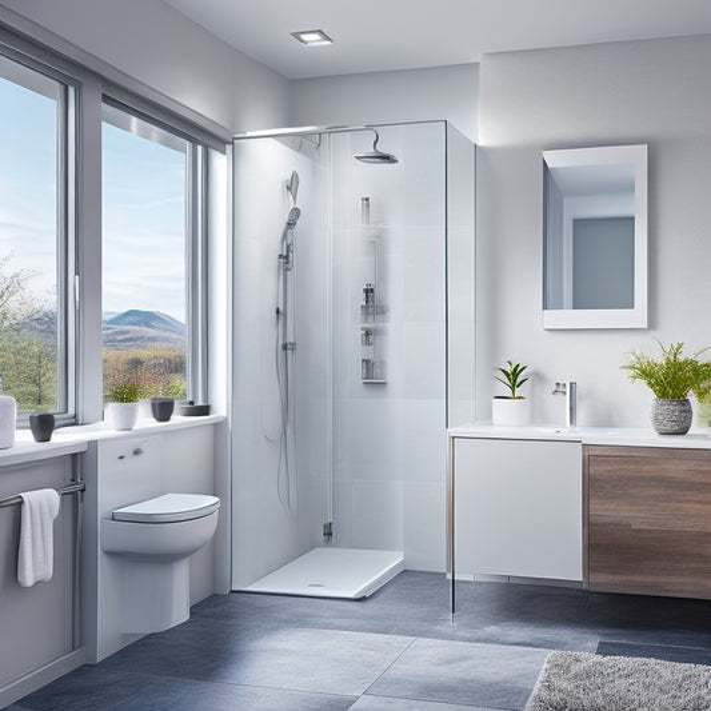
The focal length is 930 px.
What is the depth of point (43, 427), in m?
3.111
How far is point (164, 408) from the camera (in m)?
3.865
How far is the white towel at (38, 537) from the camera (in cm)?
300.6
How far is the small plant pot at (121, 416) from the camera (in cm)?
354.5
